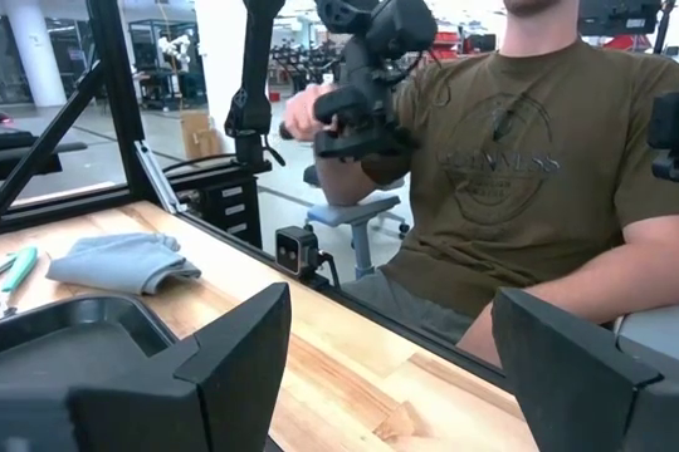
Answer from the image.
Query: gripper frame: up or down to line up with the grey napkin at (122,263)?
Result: down
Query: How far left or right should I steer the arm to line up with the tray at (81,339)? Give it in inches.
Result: 10.2 inches left
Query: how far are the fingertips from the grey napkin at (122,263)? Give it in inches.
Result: 16.8 inches
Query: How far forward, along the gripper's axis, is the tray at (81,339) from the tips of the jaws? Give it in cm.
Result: 21.4 centimeters
